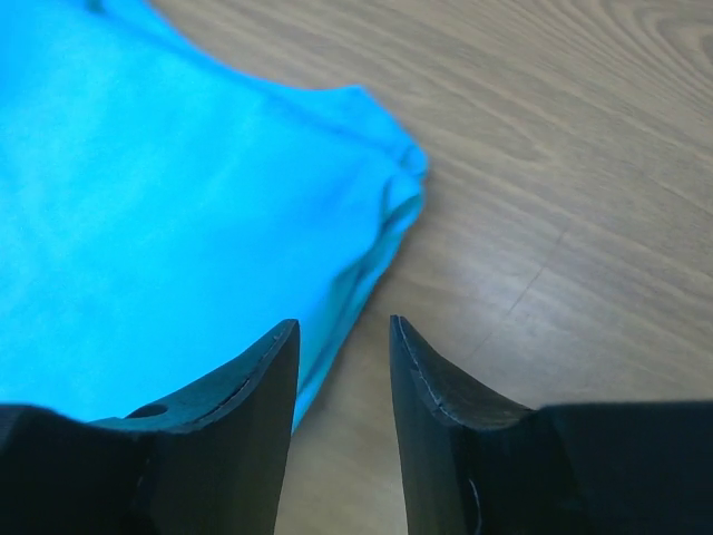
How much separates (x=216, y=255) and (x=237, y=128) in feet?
0.21

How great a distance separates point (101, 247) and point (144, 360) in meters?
0.06

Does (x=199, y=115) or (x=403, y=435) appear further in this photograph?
(x=199, y=115)

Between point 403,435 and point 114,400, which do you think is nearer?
point 403,435

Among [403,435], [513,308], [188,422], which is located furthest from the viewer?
[513,308]

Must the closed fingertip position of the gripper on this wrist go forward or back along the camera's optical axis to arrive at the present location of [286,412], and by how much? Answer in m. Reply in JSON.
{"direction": "back", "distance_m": 0.029}

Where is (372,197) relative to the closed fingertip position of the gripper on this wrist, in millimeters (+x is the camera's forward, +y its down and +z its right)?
(52, -52, 12)

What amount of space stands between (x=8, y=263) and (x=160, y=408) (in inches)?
8.15

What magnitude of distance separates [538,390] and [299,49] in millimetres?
204

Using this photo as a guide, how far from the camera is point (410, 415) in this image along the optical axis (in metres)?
0.09

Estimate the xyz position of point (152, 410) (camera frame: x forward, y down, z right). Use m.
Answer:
(0.074, 0.024, -0.035)

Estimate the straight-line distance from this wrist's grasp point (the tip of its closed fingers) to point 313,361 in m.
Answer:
0.06

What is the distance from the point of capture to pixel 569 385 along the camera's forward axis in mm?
207

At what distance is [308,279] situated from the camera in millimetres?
206

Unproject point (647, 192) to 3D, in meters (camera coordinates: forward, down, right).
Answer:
(0.199, -0.036, 0.132)

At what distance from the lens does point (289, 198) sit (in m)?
0.21

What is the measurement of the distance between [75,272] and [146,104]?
0.299 feet

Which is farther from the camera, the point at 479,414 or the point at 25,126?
the point at 25,126

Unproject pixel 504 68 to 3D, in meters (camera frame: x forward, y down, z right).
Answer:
(0.205, -0.095, 0.068)

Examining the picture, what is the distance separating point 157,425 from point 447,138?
18.5 cm

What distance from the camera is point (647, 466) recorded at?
3.1cm

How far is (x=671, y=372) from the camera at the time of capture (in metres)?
0.20

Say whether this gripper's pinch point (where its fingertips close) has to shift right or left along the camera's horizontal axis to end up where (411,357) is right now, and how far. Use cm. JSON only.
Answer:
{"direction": "right", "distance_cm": 1.8}

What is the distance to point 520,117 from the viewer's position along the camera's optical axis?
0.674ft

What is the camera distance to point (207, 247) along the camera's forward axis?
0.703ft

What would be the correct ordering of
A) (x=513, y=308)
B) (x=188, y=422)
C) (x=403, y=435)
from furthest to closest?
(x=513, y=308), (x=403, y=435), (x=188, y=422)

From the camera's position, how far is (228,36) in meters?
0.22
